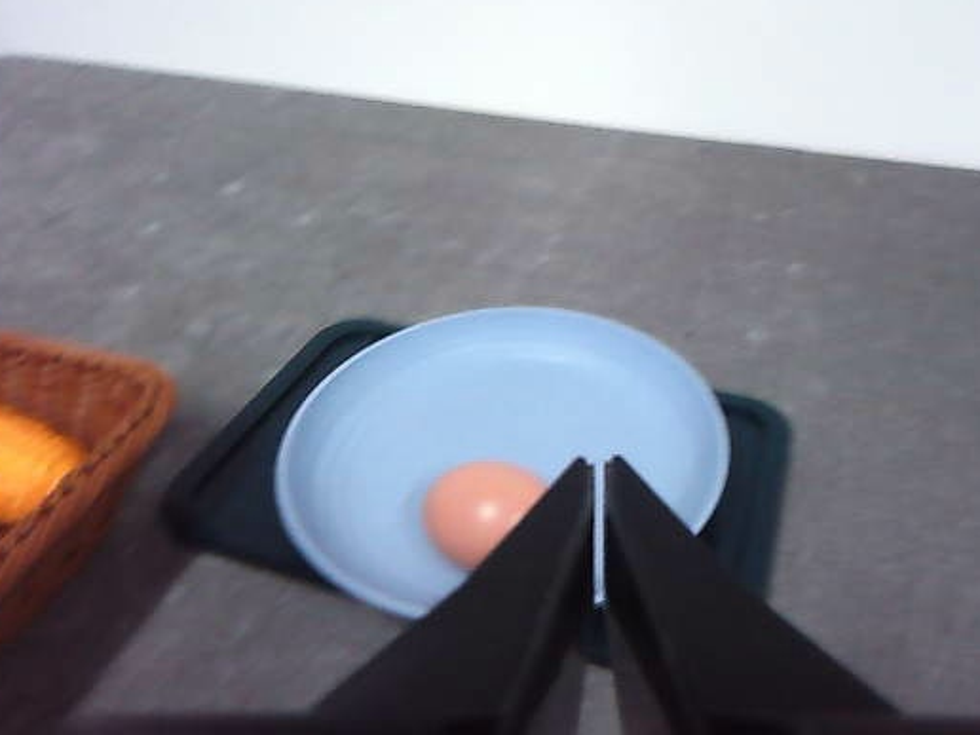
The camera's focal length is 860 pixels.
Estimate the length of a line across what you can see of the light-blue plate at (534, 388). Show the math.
True size: about 19.9 cm
Edges: (279, 512), (704, 382)
Apparent size = sqrt((704 - 279)^2 + (512 - 382)^2) = 444 px
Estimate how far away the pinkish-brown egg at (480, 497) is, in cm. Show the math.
True size: about 4.4 cm
Edges: (436, 544), (512, 464)
Apparent size = sqrt((512 - 436)^2 + (544 - 464)^2) = 110 px
Distance from the camera = focal length * true size / apparent size = 860 * 4.4 / 110 = 34.4 cm
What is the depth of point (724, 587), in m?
0.085
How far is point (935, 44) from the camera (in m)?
0.673
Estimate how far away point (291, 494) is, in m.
0.360
